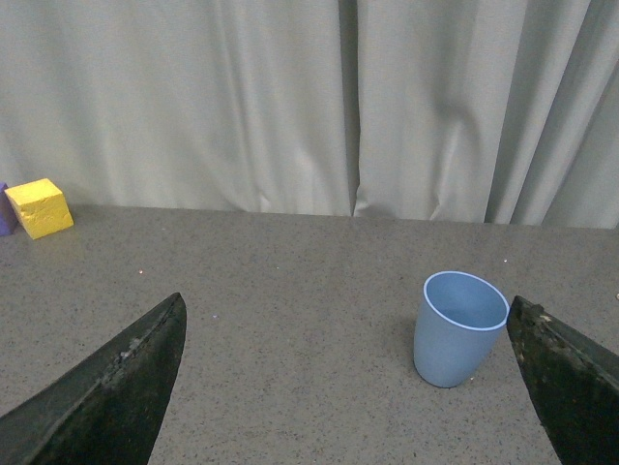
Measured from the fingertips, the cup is 267 millimeters away.
